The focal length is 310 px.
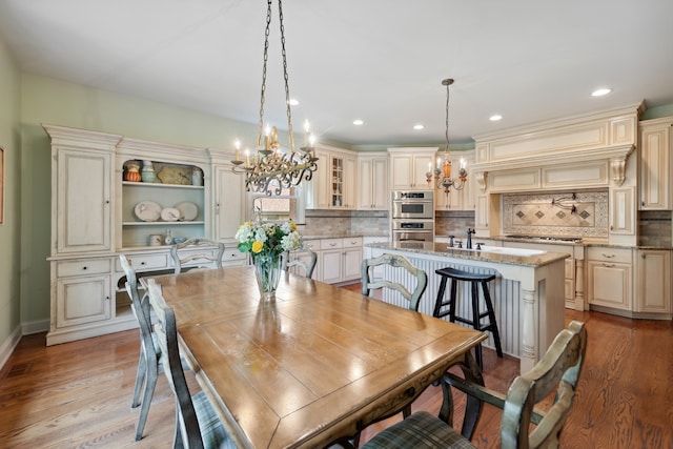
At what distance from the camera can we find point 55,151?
2891 millimetres

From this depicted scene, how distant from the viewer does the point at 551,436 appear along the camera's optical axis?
0.69m

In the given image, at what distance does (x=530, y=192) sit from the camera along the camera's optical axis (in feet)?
16.1

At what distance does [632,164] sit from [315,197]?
429 centimetres

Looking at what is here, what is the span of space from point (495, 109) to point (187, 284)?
4.05m

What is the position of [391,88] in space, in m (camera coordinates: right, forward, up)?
(0.61, 3.38, 1.50)

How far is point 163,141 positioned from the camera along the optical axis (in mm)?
3822

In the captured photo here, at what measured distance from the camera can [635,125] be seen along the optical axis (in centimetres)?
371

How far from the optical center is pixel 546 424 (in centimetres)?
69

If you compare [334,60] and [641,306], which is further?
[641,306]

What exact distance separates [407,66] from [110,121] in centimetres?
331

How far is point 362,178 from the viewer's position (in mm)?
5828

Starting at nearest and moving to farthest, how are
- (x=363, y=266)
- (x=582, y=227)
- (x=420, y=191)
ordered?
(x=363, y=266) → (x=582, y=227) → (x=420, y=191)

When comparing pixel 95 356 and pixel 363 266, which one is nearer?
pixel 363 266

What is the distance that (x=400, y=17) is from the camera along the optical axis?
2.17 meters

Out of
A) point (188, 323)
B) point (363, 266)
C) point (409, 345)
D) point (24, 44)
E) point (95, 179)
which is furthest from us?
point (95, 179)

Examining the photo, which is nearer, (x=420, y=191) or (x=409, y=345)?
(x=409, y=345)

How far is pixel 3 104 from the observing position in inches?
101

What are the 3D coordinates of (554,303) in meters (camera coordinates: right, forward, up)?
(1.83, 2.57, -0.66)

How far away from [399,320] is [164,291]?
1.52 m

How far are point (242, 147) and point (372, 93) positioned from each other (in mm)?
2135

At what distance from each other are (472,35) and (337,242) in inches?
138

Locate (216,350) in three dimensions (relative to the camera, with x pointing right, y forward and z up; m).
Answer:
(-0.46, 1.17, -0.48)
